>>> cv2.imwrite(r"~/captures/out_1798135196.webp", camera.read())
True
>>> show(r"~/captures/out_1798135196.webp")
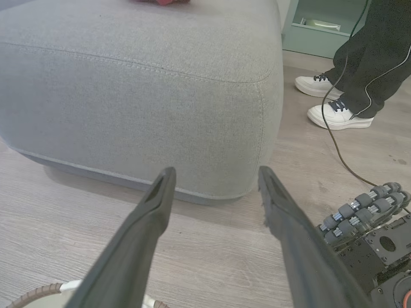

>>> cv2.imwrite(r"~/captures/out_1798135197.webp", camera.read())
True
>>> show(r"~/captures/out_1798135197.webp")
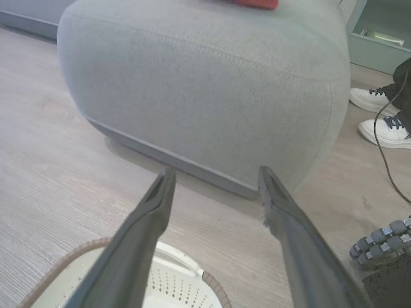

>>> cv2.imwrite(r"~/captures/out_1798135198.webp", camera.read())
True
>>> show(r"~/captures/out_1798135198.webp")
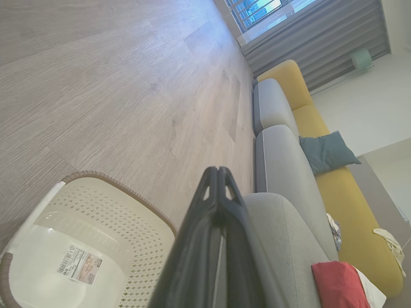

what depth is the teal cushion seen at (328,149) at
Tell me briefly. I'd say 1.880 metres.
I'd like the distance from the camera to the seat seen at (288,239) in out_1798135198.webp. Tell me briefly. The camera is 0.579 metres from the seat seen at (288,239) in out_1798135198.webp.
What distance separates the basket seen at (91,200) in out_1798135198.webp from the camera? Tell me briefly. Close to 0.433 metres.
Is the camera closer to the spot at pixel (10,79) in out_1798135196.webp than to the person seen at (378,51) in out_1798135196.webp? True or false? True.
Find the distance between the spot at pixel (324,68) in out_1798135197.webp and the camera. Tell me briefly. Roughly 0.276 metres from the viewpoint.
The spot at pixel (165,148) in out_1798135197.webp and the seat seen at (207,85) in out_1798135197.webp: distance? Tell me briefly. I'd say 0.180 metres.
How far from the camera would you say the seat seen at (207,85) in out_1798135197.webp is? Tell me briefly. 0.306 metres, roughly.
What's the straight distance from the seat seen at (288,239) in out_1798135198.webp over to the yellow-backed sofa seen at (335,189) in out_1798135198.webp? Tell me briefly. ~1.413 metres
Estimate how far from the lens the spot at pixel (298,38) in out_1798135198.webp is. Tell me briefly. The camera is 3.188 metres from the spot at pixel (298,38) in out_1798135198.webp.
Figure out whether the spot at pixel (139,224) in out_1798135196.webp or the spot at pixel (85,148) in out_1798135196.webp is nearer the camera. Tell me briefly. Going with the spot at pixel (139,224) in out_1798135196.webp.
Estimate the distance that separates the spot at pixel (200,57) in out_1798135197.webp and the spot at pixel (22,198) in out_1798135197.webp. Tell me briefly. About 0.494 metres apart.
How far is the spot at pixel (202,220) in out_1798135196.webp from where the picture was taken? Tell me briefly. 0.483 metres from the camera.
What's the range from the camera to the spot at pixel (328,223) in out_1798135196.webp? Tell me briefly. 0.345 metres.
